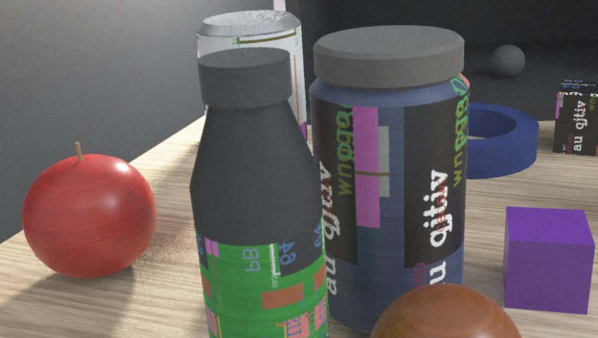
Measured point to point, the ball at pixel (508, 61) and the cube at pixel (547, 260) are fifteen inches apart.
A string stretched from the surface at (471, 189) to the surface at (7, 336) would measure twelve inches.
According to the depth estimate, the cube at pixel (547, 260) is twelve inches from the camera.
